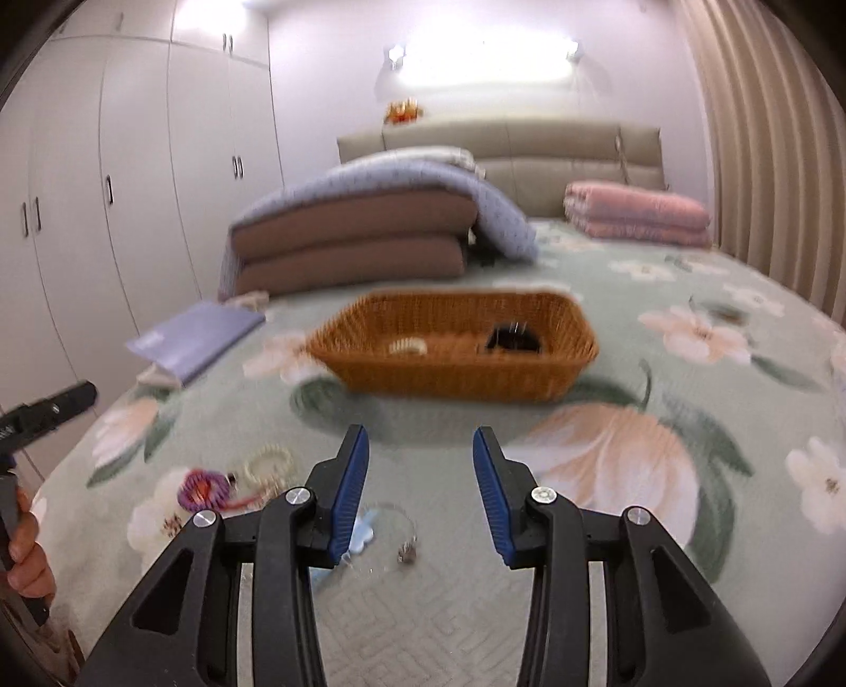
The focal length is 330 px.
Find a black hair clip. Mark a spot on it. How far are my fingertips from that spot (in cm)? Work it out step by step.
Where the fingertips would meet: at (424, 441), depth ≈ 12.9 cm
Black hair clip: at (513, 339), depth ≈ 32.4 cm
Forward = object depth − fingertip depth = 32.4 − 12.9 = 19.5 cm
Right of the fingertips ≈ 9.3 cm
Down from the fingertips ≈ -5.0 cm
Straight-line distance = √(forward² + right² + down²) = √(19.5² + 9.3² + (-5.0)²) = 22.2 cm
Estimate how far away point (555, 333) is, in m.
0.38
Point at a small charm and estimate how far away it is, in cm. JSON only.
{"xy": [407, 554], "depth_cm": 17.9}
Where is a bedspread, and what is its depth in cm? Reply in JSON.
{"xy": [661, 476], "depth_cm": 19.2}
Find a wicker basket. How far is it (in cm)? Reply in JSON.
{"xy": [455, 370], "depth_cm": 28.8}
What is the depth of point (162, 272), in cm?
106.1
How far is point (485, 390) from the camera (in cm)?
30.1
